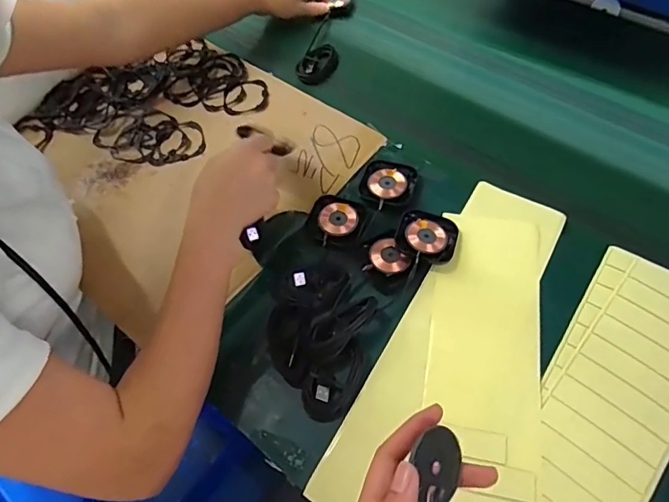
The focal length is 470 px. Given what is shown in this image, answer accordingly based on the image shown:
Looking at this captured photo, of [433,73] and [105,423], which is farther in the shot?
[433,73]

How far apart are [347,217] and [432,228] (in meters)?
0.089

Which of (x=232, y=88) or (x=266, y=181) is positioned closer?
(x=266, y=181)

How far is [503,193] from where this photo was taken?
509 mm

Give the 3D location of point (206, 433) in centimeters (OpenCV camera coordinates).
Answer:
(-25.1, 35.8, 92.6)

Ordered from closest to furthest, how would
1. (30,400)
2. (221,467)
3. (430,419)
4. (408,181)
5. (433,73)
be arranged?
(430,419), (30,400), (408,181), (433,73), (221,467)

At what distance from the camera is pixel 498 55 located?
2.354 ft

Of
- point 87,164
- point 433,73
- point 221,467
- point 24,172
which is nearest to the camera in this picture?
point 24,172

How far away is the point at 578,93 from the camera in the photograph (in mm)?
696

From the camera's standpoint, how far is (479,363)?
42.5 cm

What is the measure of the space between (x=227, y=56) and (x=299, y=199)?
0.861 feet

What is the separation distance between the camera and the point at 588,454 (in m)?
0.377

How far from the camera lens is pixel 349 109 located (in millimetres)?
632

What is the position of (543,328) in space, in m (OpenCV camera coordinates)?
(0.193, 0.071, 0.434)

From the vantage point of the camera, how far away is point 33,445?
0.304 meters

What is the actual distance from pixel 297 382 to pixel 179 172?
0.293 m

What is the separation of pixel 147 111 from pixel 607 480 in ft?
2.073

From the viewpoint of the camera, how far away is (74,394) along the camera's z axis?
323mm

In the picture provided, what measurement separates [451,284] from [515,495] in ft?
0.614

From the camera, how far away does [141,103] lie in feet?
2.038

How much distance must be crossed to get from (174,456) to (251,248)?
8.33 inches

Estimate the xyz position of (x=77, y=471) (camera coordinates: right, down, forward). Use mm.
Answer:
(-178, 153, 326)

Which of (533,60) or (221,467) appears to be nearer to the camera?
(533,60)
